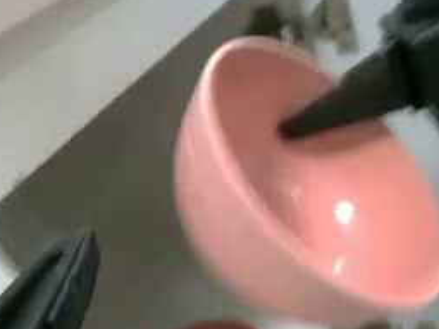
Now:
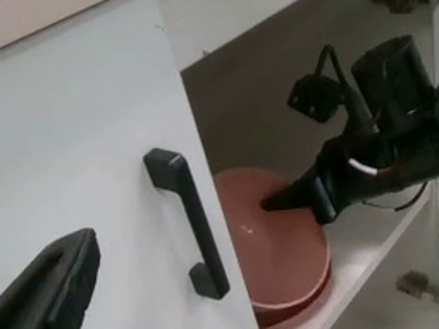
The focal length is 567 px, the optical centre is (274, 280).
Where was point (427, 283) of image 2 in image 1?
[389, 327]
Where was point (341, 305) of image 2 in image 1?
out of view
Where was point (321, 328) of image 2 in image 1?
out of view
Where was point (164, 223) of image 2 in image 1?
out of view
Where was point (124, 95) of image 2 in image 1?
out of view
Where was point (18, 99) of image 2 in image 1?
out of view
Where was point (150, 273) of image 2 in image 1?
out of view
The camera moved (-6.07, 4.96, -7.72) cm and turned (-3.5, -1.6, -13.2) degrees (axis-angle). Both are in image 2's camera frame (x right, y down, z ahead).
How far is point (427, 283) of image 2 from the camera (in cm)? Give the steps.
Match in image 1: (389, 327)
Lens distortion: small
Corrected for the turn = (389, 327) rotated by (3.5, 1.6, 13.2) degrees = (395, 320)
Shift in y = 320 − 283 = 37 px
Pixels from centre = 320 − 280 = 40 px
Depth = (focal length × move down − pixels from centre × move ahead) / shift = (567 × 4.96 − 40 × (-7.72)) / 37 = (2812.32 − (-308.8)) / 37 = 3121.12 / 37 = 84.4 cm
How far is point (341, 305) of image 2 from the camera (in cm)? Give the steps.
Match in image 1: out of view, so can't triangulate
Estimated depth ≈ 59.9 cm
